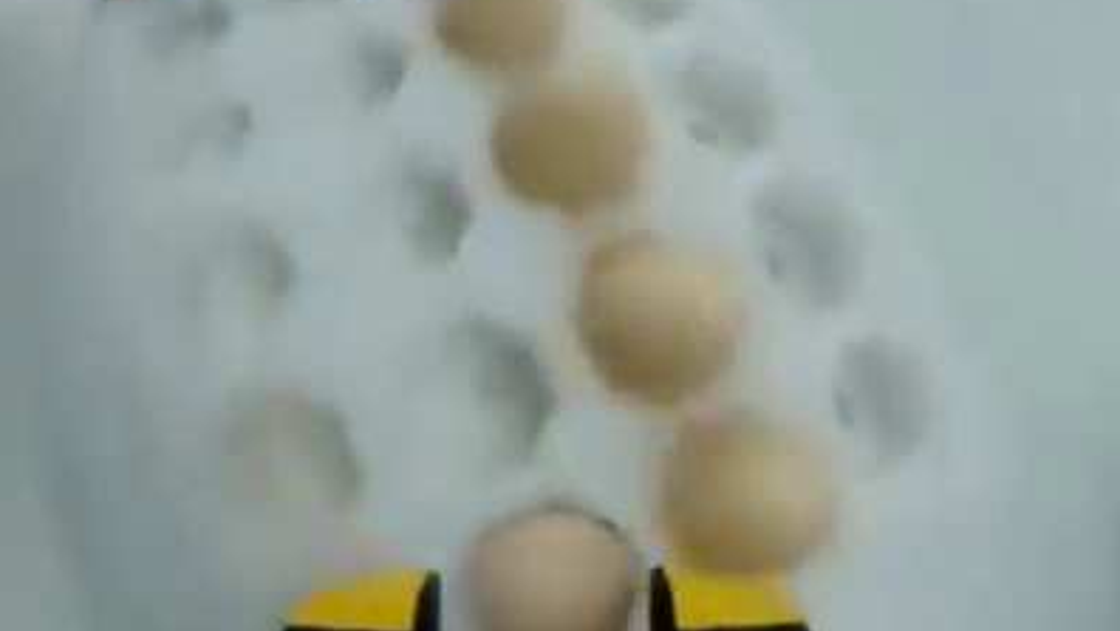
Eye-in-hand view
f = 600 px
width of the brown egg seen at x=660, y=304 in scene (millimetres) ... 40
est. distance the brown egg seen at x=660, y=304 to the tan egg seen at x=748, y=499 (millimetres) ... 51
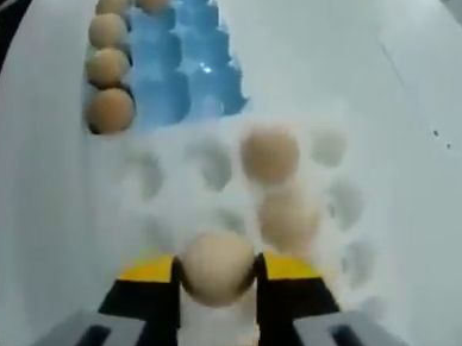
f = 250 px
width of the tan egg seen at x=269, y=149 in scene (millimetres) ... 42
est. distance the tan egg seen at x=269, y=149 to the brown egg seen at x=111, y=112 (millimetres) ... 122
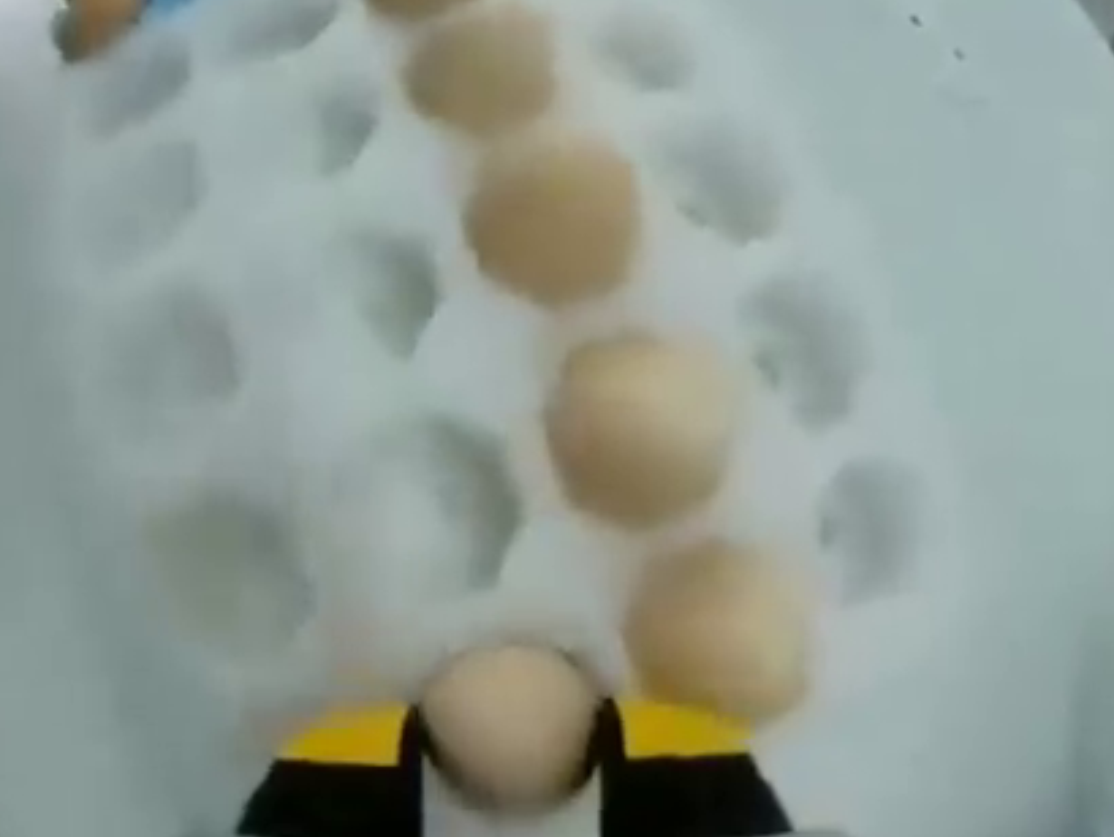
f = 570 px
est. distance the brown egg seen at x=642, y=425 to the tan egg seen at x=713, y=615 (millimetres) ... 44
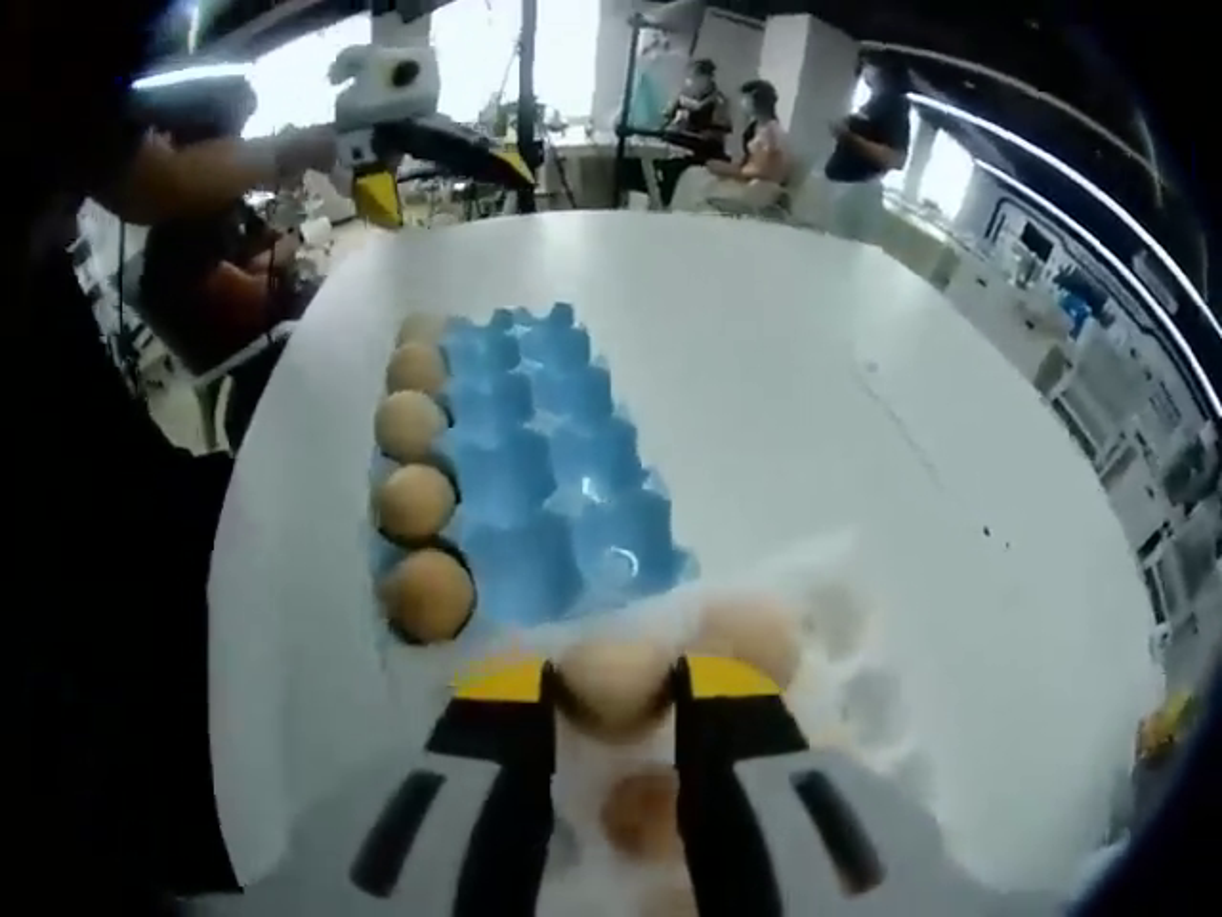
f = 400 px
est. distance the blue egg tray seen at x=558, y=526 to the tan egg seen at x=409, y=419 (millimetres) ... 94
